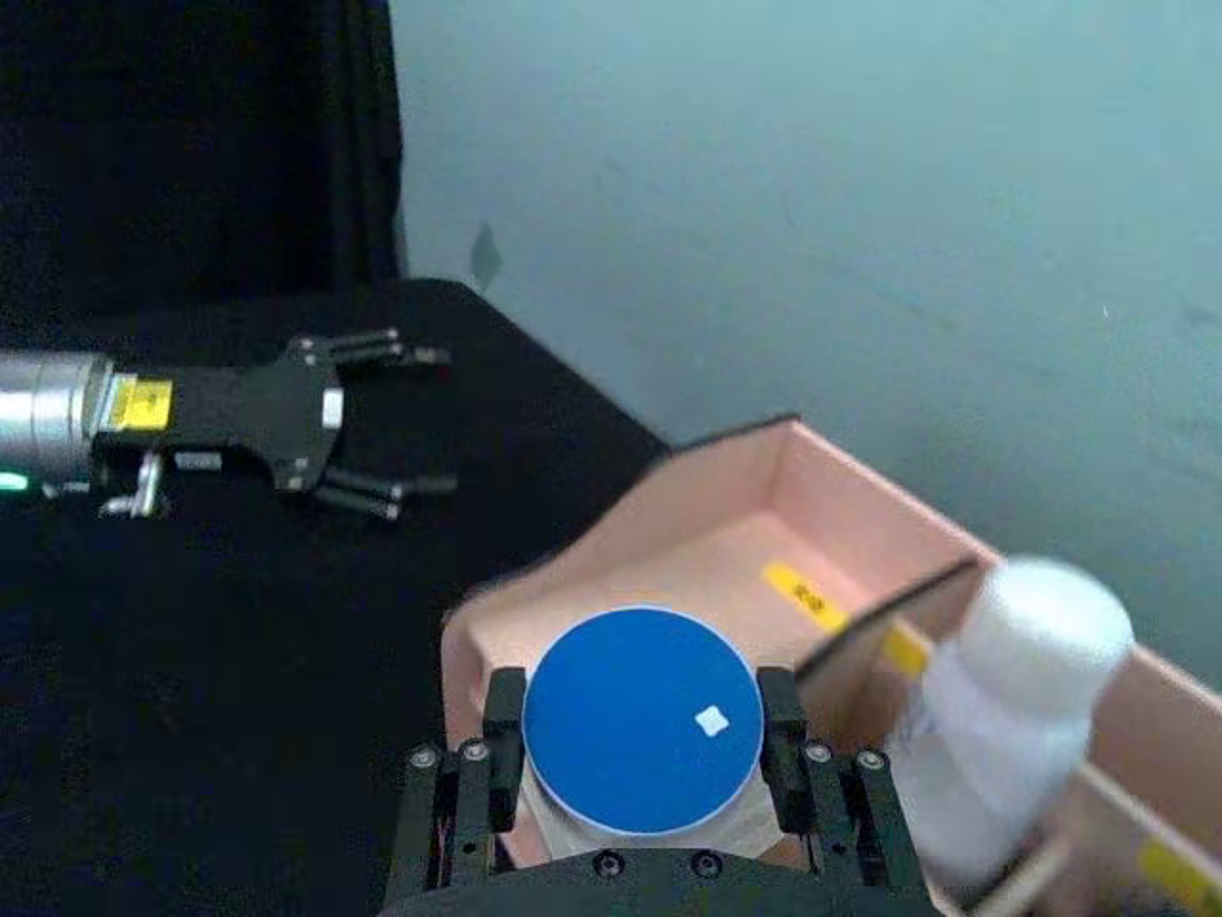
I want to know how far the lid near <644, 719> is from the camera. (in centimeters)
about 14.8 centimeters
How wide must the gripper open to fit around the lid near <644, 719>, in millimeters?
about 47 millimeters
